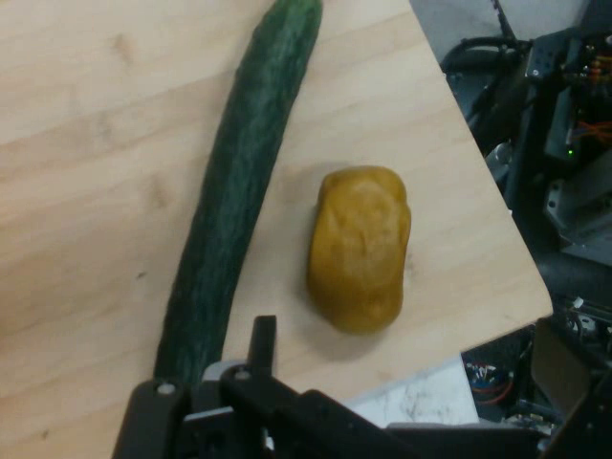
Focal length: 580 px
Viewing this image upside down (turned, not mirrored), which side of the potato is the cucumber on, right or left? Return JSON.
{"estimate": "right"}

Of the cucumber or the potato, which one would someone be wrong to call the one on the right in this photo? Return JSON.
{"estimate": "the cucumber"}

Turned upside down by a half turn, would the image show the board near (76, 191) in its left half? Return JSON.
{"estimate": "no"}

